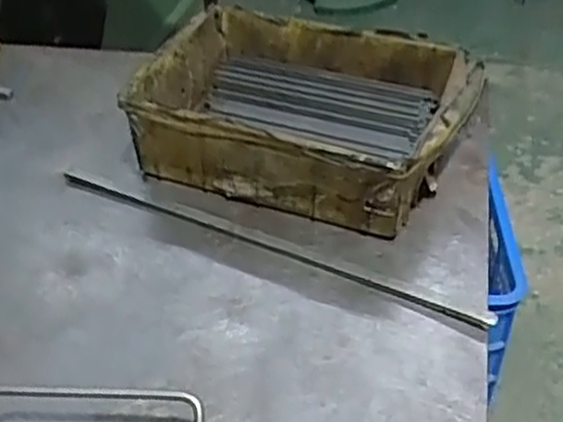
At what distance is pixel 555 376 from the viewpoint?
1.25 meters

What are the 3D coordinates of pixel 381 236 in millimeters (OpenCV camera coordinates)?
(75, 19, 548)

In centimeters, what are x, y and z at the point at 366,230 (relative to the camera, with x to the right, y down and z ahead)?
(6.4, 1.5, 54.9)

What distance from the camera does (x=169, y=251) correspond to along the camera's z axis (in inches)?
21.70

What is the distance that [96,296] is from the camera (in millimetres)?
516

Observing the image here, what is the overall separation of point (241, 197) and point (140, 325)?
0.14 metres

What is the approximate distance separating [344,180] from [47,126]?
1.006ft

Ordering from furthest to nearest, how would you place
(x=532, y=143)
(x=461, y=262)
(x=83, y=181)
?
(x=532, y=143), (x=83, y=181), (x=461, y=262)

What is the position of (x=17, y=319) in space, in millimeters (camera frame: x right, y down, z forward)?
(-181, 75, 506)

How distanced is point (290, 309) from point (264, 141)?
0.12 metres

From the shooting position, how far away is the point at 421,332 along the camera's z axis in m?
0.48

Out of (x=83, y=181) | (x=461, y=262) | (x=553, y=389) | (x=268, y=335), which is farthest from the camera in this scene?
(x=553, y=389)

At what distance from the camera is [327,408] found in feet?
1.46

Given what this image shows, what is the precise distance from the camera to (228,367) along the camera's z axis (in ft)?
1.54

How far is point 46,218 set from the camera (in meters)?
0.59

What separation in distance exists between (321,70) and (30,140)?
270 millimetres

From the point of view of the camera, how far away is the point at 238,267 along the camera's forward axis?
1.748ft

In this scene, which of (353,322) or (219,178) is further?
(219,178)

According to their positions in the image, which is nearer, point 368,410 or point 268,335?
point 368,410

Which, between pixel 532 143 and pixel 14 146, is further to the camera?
pixel 532 143

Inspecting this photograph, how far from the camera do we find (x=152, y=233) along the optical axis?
56.5 cm

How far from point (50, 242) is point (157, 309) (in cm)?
11.7

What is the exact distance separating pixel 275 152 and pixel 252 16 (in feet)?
0.71
